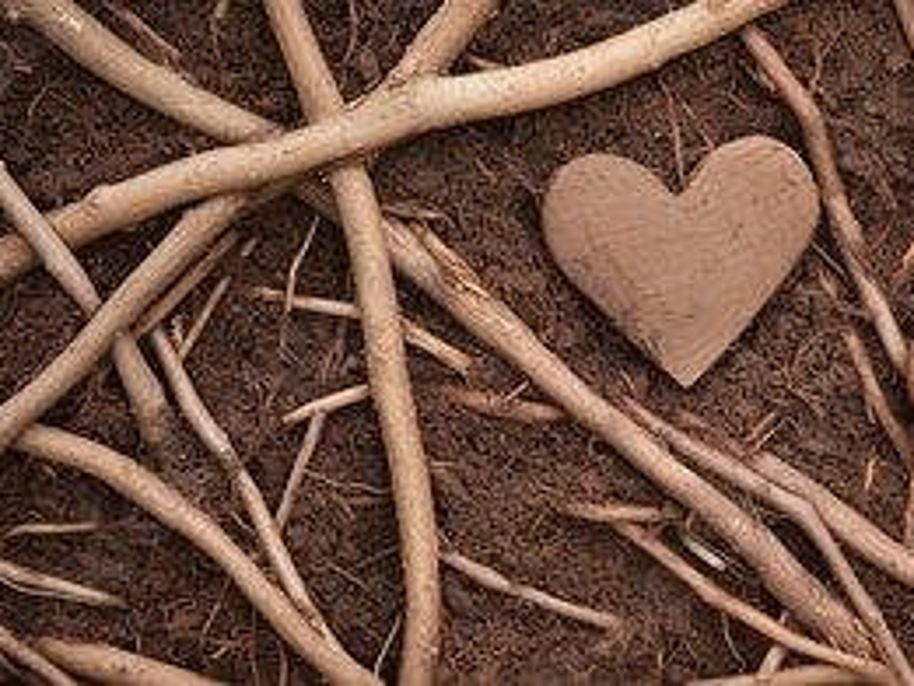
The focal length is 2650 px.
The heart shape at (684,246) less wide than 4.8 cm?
No
